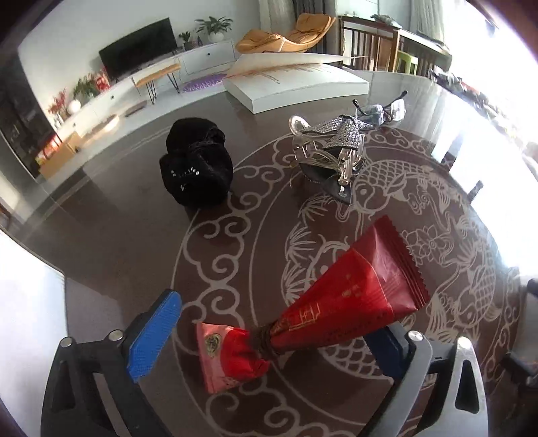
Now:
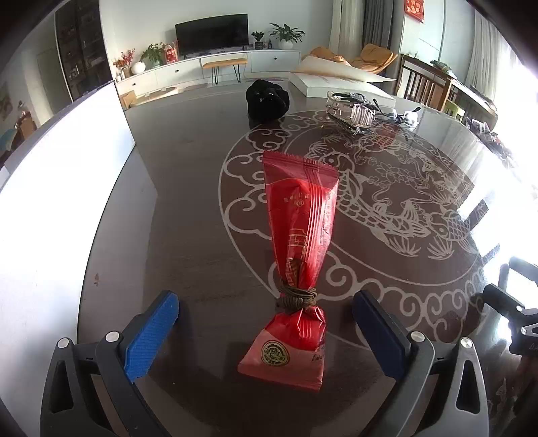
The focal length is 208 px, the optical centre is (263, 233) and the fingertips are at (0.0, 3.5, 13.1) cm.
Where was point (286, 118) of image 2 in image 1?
[234, 179]
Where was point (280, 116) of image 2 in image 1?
[223, 193]
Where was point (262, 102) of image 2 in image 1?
[186, 189]
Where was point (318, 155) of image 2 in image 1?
[302, 266]
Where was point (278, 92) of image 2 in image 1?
[207, 154]
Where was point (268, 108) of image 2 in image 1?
[199, 190]
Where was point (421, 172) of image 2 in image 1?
[440, 219]
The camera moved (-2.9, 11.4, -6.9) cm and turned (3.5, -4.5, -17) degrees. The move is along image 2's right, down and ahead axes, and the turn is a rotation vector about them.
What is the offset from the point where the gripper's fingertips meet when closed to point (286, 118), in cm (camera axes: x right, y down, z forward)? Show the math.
In image 1: (234, 179)
Lens distortion: too large to triangulate
Depth by eye ≈ 24.3 cm
Right of the camera ≈ 3.0 cm
Down from the camera ≈ -15.1 cm
From the fingertips = (right, down, depth) - fingertips = (3.0, -15.1, 24.3) - (0.0, 3.5, 13.1) = (3.0, -18.6, 11.2) cm
Would the fingertips close on that exact spot? no
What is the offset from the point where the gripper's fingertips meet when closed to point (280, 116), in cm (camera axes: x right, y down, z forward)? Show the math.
In image 1: (223, 193)
Lens distortion: too large to triangulate
Depth by eye ≈ 22.6 cm
Right of the camera ≈ 2.0 cm
Down from the camera ≈ -14.3 cm
From the fingertips = (right, down, depth) - fingertips = (2.0, -14.3, 22.6) - (0.0, 3.5, 13.1) = (2.0, -17.8, 9.5) cm
Would the fingertips close on that exact spot? no
